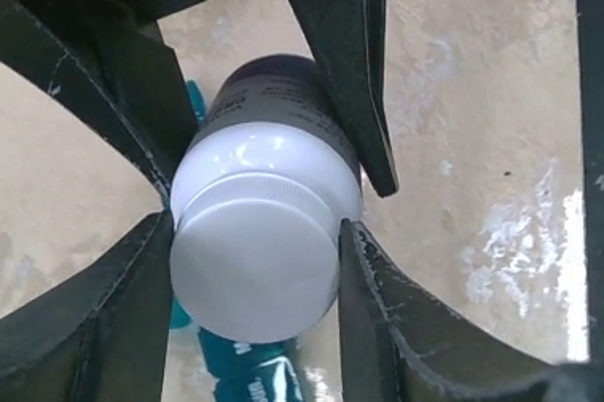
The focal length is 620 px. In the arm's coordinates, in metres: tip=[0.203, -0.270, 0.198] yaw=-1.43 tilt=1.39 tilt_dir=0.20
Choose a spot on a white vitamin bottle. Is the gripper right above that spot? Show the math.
White vitamin bottle: at (268, 182)
Spot straight below the gripper: (372, 372)
Error right in the picture ≈ 0.007 m, after correcting for the viewing angle (in raw pixels, the point is left of the landing spot)
Error up in the picture ≈ 0.007 m
Picture right, in the arm's axes = (cos(yaw), sin(yaw)) = (cos(-1.43), sin(-1.43)) = (0.140, -0.990)
Picture up, in the arm's axes = (-sin(yaw), cos(yaw)) = (0.990, 0.140)
Move = error right × picture right + error up × picture up = 0.007 × (0.140, -0.990) + 0.007 × (0.990, 0.140) = (0.008, -0.006) m
Target = tip + move = (0.203, -0.270) + (0.008, -0.006) = (0.211, -0.276) m
Distance to move = √(0.008² + (-0.006)²) = 0.010 m
Lined up (within 0.02 m)? 0.010 < 0.02, so yes
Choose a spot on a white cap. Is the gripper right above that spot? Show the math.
White cap: at (254, 251)
Spot straight below the gripper: (372, 372)
Error right in the picture ≈ 0.003 m
Error up in the picture ≈ -0.007 m, after correcting for the viewing angle (in raw pixels, the point is above the landing spot)
Picture right, in the arm's axes = (cos(yaw), sin(yaw)) = (cos(-1.43), sin(-1.43)) = (0.140, -0.990)
Picture up, in the arm's axes = (-sin(yaw), cos(yaw)) = (0.990, 0.140)
Move = error right × picture right + error up × picture up = 0.003 × (0.140, -0.990) + (-0.007) × (0.990, 0.140) = (-0.007, -0.004) m
Target = tip + move = (0.203, -0.270) + (-0.007, -0.004) = (0.196, -0.274) m
Distance to move = √((-0.007)² + (-0.004)²) = 0.008 m
Lined up (within 0.02 m)? 0.008 < 0.02, so yes
